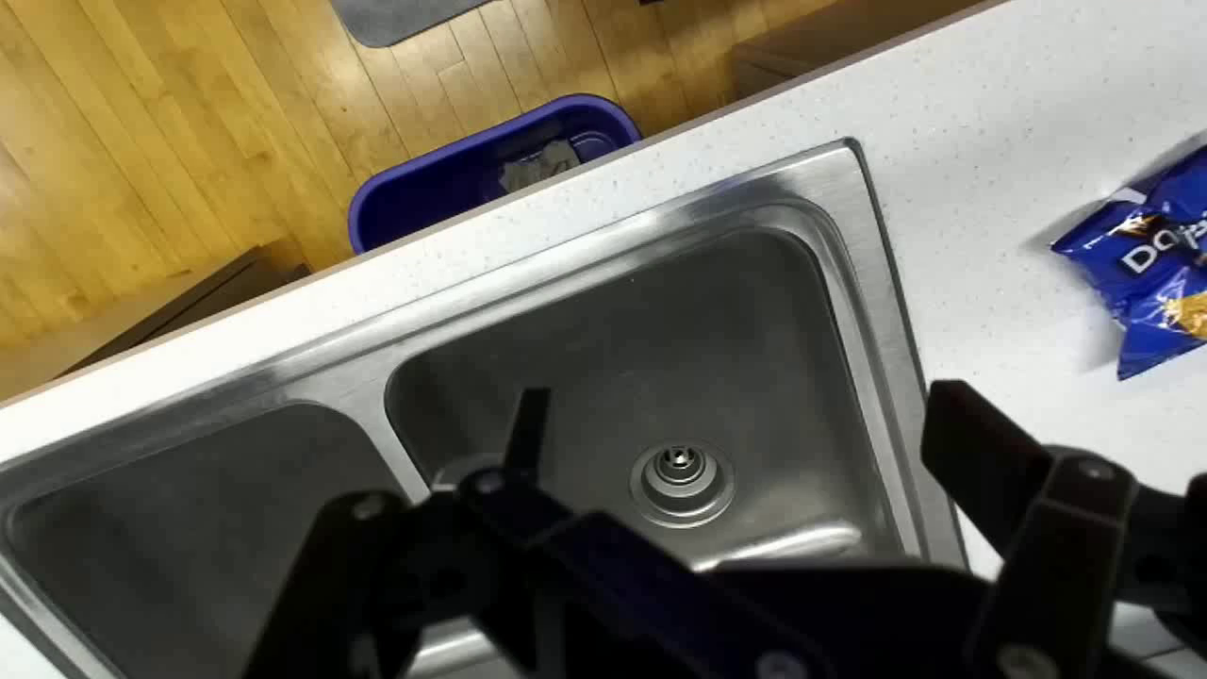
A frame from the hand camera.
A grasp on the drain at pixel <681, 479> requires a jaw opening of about 111 mm.
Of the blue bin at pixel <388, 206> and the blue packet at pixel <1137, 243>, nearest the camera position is the blue packet.
